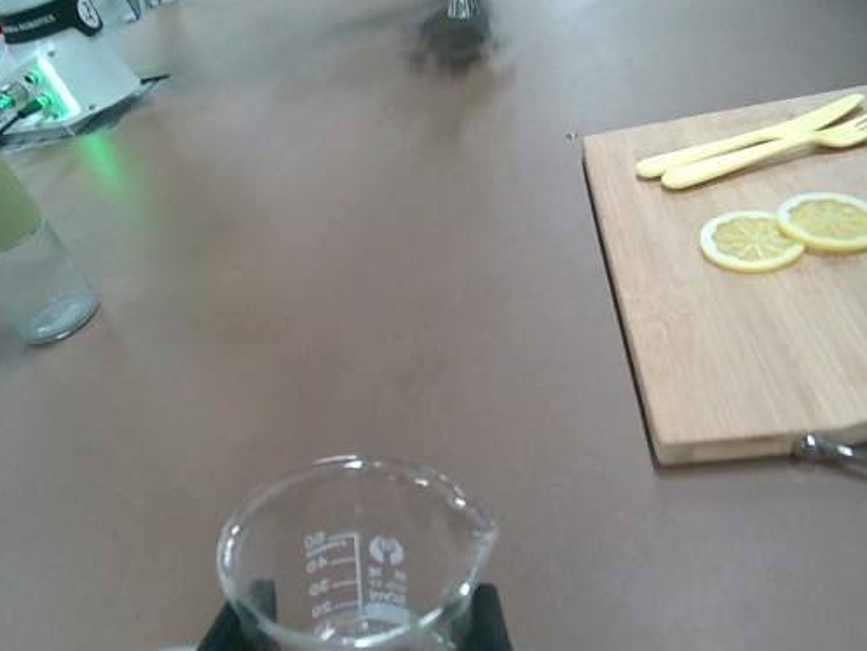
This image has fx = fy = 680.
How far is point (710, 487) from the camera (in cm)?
30.9
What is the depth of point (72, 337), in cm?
54.1
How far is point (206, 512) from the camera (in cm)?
37.0
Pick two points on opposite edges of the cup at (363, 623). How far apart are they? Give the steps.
Physical size ≈ 4.6 cm
Opposite edges: (243, 623), (470, 623)
Size in the image = 470 - 243 = 227 px
